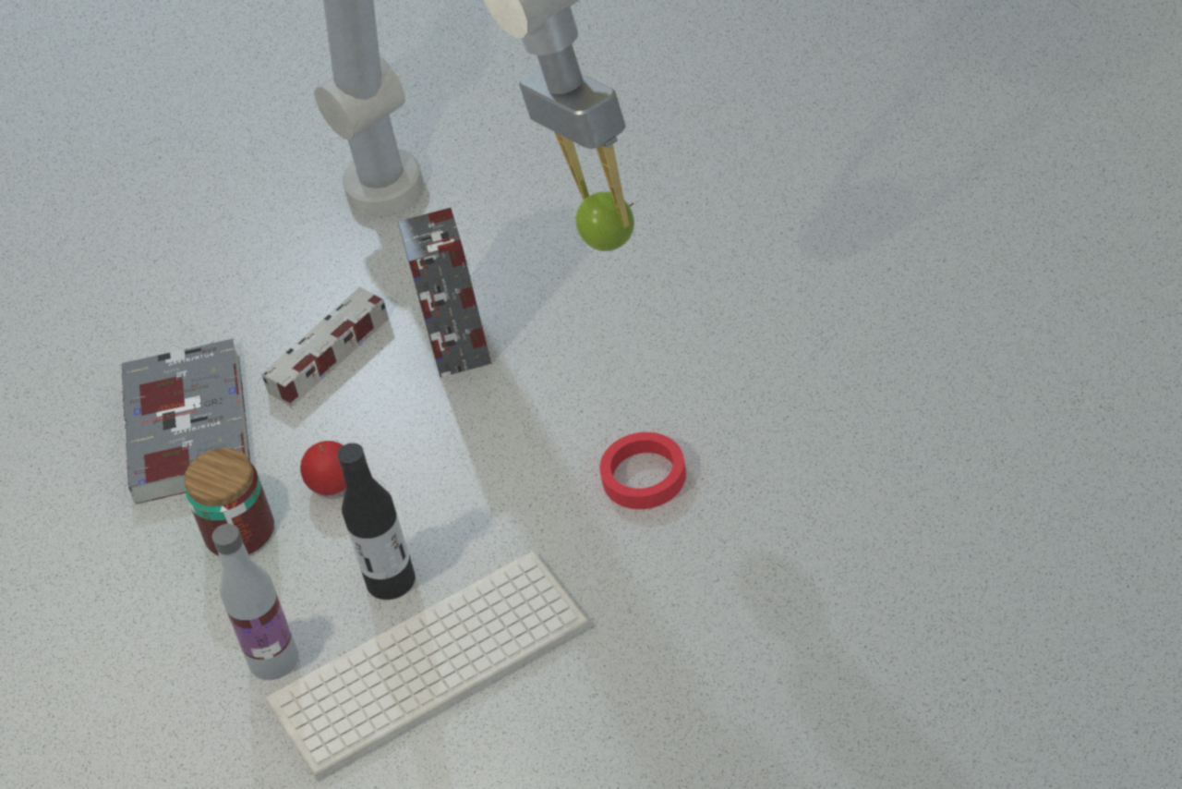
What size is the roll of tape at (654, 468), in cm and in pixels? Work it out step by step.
Physical size ≈ 10.1 cm
Edge pixels: (602, 477), (684, 463)
Size in pixels = sqrt((684 - 602)^2 + (477 - 463)^2) = 83 px
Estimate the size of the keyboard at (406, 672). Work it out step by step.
Physical size ≈ 35.7 cm
Edge pixels: (290, 738), (562, 586)
Size in pixels = sqrt((562 - 290)^2 + (738 - 586)^2) = 312 px
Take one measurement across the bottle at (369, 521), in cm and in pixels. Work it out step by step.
Physical size ≈ 5.8 cm
Edge pixels: (347, 528), (396, 513)
Size in pixels = sqrt((396 - 347)^2 + (528 - 513)^2) = 51 px
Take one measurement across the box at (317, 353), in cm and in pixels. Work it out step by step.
Physical size ≈ 19.1 cm
Edge pixels: (271, 395), (380, 298)
Size in pixels = sqrt((380 - 271)^2 + (395 - 298)^2) = 146 px
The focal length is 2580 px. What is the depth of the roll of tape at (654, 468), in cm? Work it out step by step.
Depth = focal length * physical size / size in pixels = 2580 * 10.1 / 83 = 314.0 cm
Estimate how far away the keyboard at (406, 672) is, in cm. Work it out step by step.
Depth = focal length * physical size / size in pixels = 2580 * 35.7 / 312 = 295.2 cm
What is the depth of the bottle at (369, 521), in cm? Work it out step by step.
Depth = focal length * physical size / size in pixels = 2580 * 5.8 / 51 = 293.4 cm
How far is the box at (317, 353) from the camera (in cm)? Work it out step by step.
Depth = focal length * physical size / size in pixels = 2580 * 19.1 / 146 = 337.5 cm
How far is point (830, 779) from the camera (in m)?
2.786
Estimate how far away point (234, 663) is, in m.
3.008
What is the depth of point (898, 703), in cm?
284.0
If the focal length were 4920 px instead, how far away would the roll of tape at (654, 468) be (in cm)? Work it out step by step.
Depth = focal length * physical size / size in pixels = 4920 * 10.1 / 83 = 598.7 cm
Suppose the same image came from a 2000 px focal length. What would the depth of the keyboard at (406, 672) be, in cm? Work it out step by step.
Depth = focal length * physical size / size in pixels = 2000 * 35.7 / 312 = 228.8 cm
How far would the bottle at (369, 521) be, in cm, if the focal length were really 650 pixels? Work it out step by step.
Depth = focal length * physical size / size in pixels = 650 * 5.8 / 51 = 73.9 cm
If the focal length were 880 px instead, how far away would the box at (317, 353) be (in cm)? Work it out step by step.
Depth = focal length * physical size / size in pixels = 880 * 19.1 / 146 = 115.1 cm
